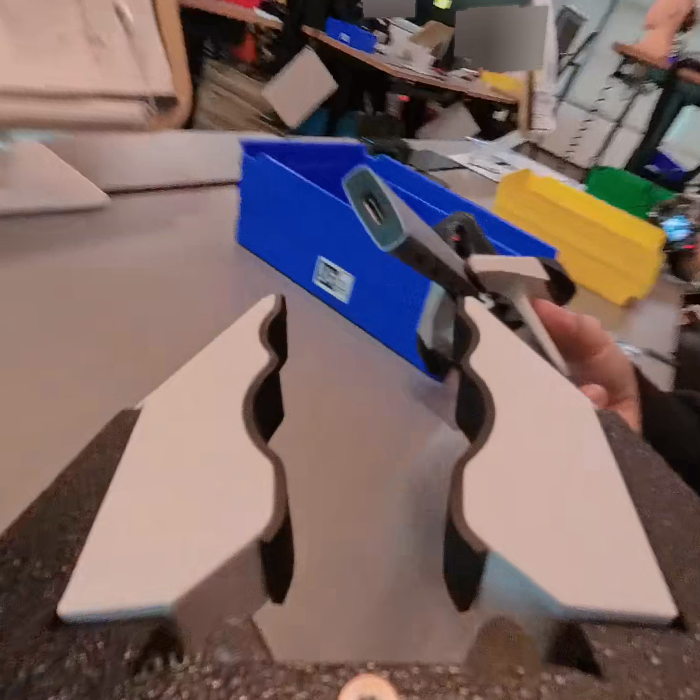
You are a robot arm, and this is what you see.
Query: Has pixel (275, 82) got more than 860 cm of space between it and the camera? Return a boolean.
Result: False
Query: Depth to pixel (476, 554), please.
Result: 6.9 cm
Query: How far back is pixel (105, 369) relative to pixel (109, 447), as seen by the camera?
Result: 25.7 cm
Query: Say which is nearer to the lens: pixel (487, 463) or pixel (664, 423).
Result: Pixel (487, 463)
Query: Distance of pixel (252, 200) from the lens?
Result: 51.3 cm
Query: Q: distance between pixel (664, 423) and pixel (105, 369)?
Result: 36.2 cm
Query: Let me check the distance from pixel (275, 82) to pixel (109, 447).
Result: 386.7 cm
